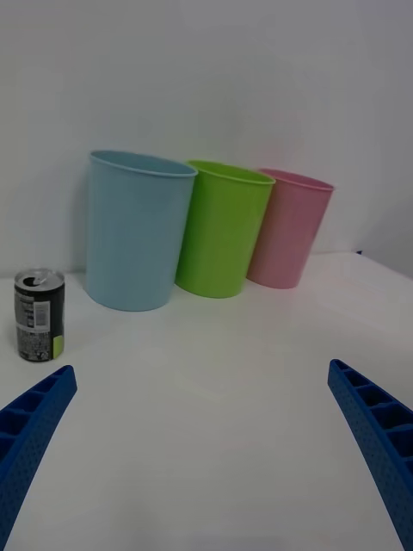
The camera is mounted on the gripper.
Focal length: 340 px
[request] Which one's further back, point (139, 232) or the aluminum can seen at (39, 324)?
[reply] Point (139, 232) is the farther one.
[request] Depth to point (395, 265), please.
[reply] Roughly 127.6cm from the viewpoint.
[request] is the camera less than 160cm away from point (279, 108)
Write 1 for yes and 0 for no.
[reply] 1
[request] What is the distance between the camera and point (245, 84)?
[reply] Point (245, 84) sits about 63.1cm away.
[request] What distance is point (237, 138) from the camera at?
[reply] 67.6cm.
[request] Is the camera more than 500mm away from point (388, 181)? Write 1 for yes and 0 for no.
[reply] 1
